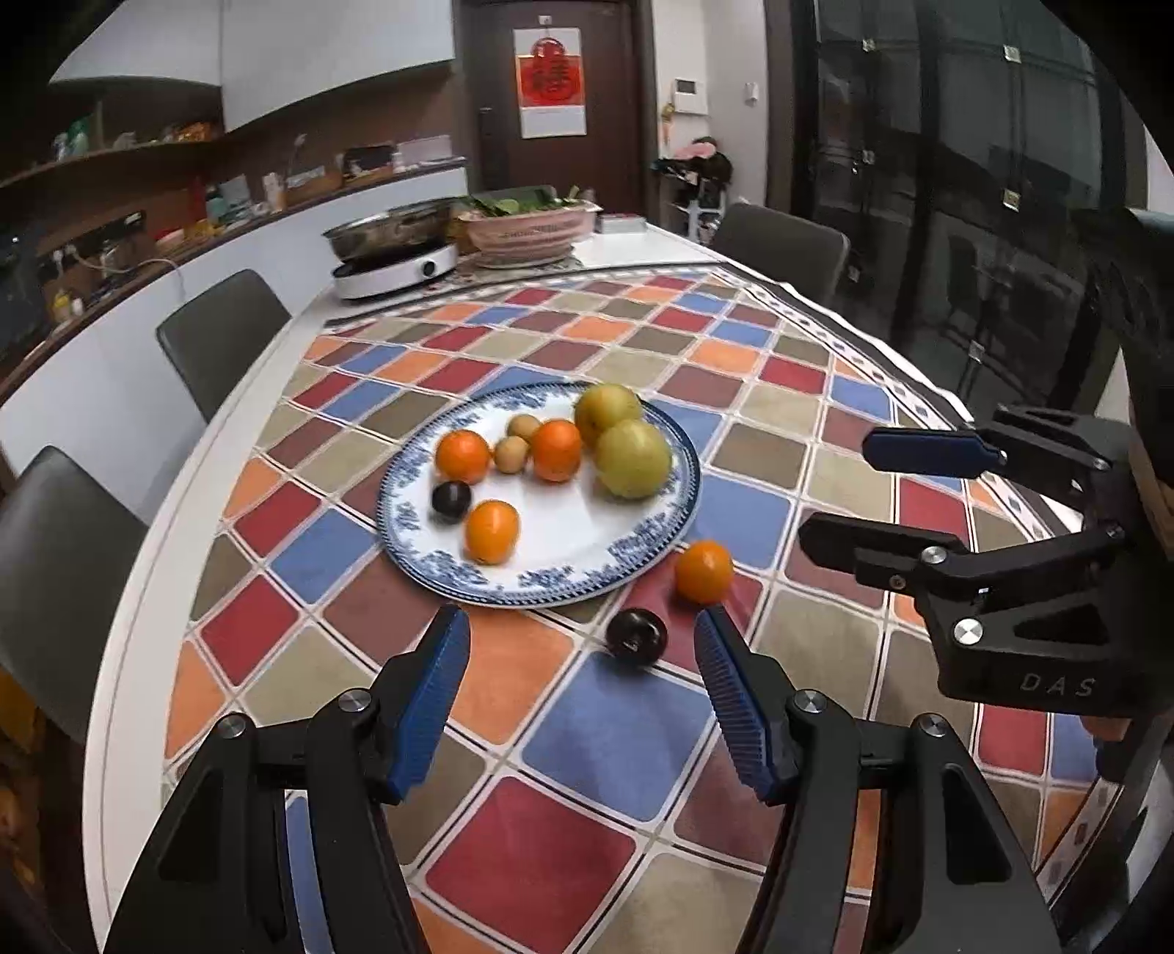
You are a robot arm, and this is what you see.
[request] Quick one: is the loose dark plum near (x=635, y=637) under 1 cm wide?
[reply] no
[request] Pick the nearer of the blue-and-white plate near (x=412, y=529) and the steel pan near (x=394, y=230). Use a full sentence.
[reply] In the depth comparison of the blue-and-white plate near (x=412, y=529) and the steel pan near (x=394, y=230), the closer one is the blue-and-white plate.
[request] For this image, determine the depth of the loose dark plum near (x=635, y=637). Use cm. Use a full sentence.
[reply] The loose dark plum near (x=635, y=637) is at a depth of 19.6 cm.
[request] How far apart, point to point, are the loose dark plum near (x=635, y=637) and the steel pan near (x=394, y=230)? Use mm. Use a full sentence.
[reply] In the real scene, the loose dark plum near (x=635, y=637) and the steel pan near (x=394, y=230) are separated by 744 mm, point to point.
